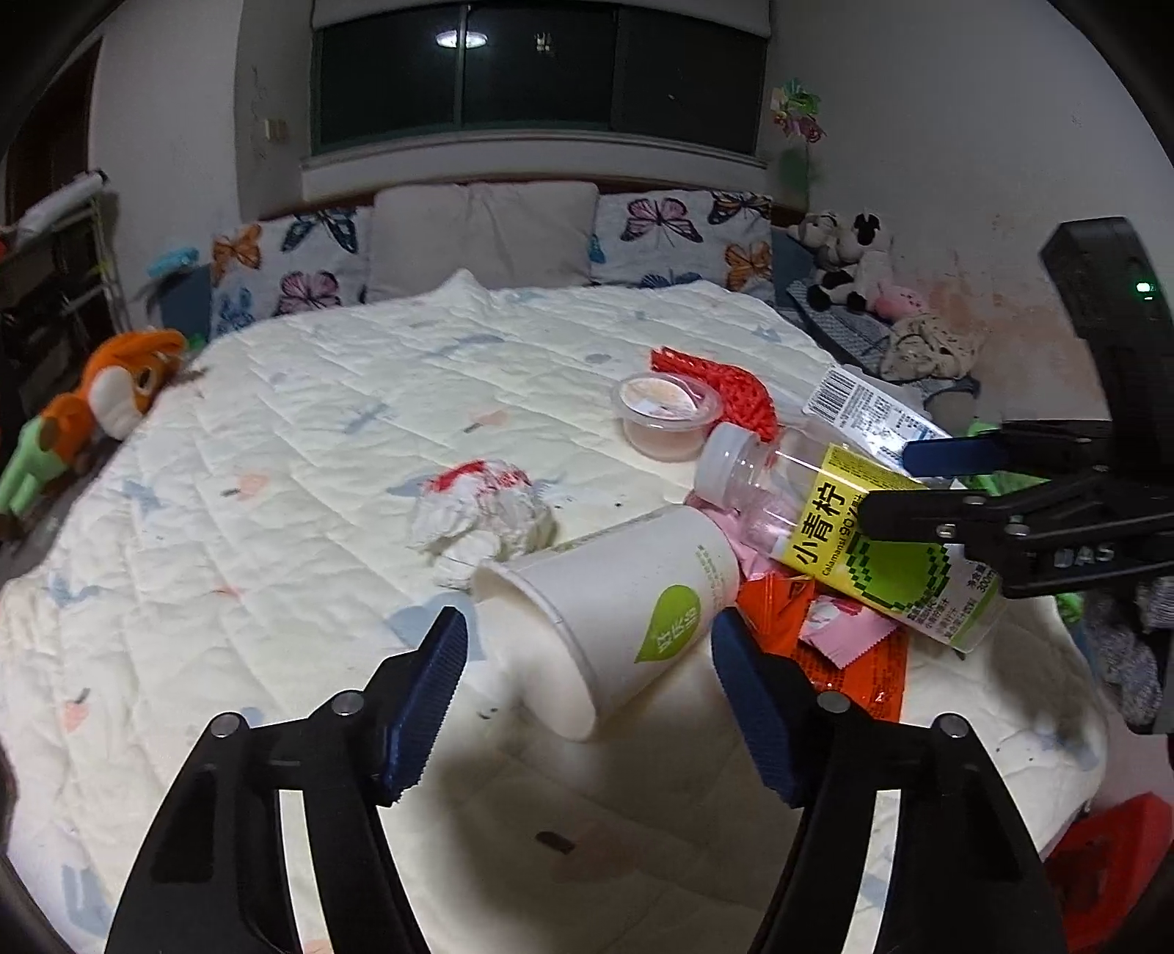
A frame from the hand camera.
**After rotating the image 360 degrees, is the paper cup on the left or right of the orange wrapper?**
left

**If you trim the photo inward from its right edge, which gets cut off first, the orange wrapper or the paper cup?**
the orange wrapper

